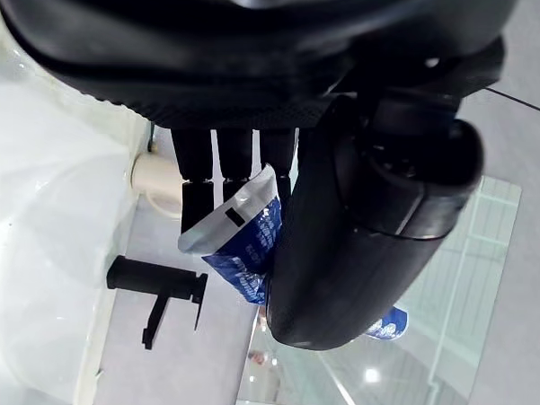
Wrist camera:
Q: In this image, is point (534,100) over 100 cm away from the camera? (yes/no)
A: No.
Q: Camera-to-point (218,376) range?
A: Approximately 57.1 cm.
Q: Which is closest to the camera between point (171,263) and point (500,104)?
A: Should be point (171,263).
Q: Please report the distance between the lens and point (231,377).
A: Somewhere near 57.4 cm.
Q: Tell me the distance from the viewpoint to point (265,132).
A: Depth: 12.5 cm.
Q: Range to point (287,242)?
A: Depth: 6.7 cm.
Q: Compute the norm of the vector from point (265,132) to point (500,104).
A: About 80.0 cm.
